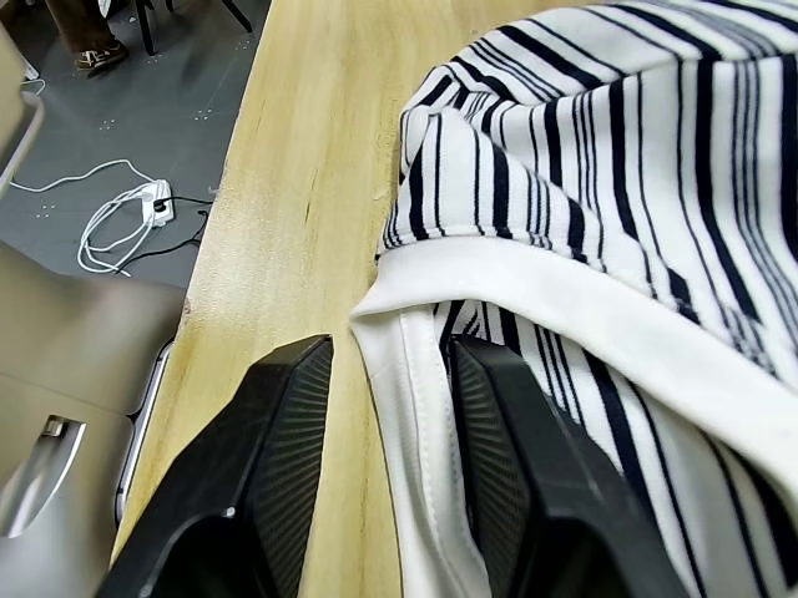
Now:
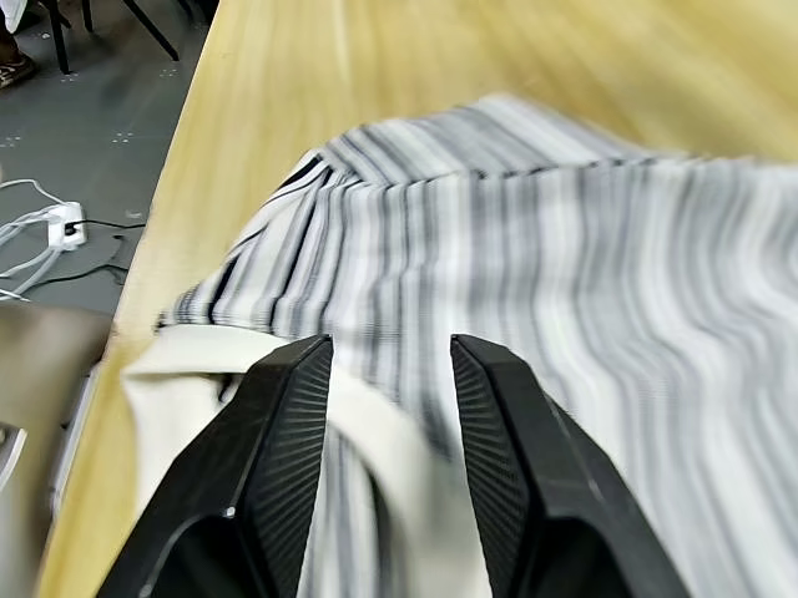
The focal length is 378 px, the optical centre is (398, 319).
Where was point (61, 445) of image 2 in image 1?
[130, 438]
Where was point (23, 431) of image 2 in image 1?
[84, 426]
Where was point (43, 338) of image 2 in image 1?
[108, 313]
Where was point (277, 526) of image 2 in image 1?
on the gripper
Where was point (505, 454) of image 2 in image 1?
on the gripper
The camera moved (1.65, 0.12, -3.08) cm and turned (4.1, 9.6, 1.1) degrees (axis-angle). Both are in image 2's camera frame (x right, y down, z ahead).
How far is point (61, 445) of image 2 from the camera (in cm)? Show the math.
Match in image 1: (130, 438)
Lens distortion: small
With the camera's turn undone = (130, 438) rotated by (-4.1, -9.6, -1.1) degrees = (14, 497)
Parallax in y = 497 - 445 = 52 px
Pixels from centre = 497 - 319 = 178 px
Depth = (focal length * move down - pixels from centre * move ahead) / parallax = (378 * 0.12 - 178 * (-3.08)) / 52 = (45.36 - (-548.24)) / 52 = 593.6 / 52 = 11.4 cm
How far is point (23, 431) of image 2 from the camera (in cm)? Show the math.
Match in image 1: (84, 426)
Lens distortion: small
With the camera's turn undone = (84, 426) rotated by (-4.1, -9.6, -1.1) degrees = (-50, 487)
Parallax in x = -50 - 23 = -73 px
Pixels from centre = -50 - 398 = -448 px
Depth = (focal length * move right - pixels from centre * move ahead) / parallax = (378 * 1.65 - (-448) * (-3.08)) / (-73) = (623.7 - 1379.84) / (-73) = -756.14 / (-73) = 10.4 cm
